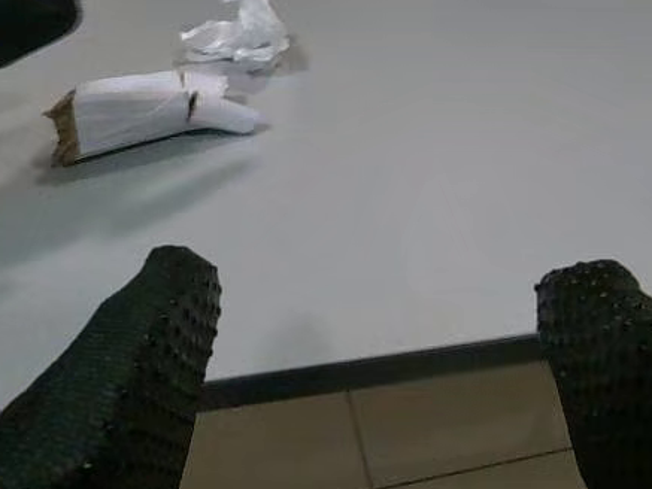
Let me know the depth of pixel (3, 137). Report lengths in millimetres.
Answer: 303mm
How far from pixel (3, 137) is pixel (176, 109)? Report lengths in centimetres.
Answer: 9.4cm
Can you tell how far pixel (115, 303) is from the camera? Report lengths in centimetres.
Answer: 7.8cm
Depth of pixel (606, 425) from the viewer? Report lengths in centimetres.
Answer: 7.9cm
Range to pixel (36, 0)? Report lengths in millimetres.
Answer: 177mm
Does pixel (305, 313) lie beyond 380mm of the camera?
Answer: no
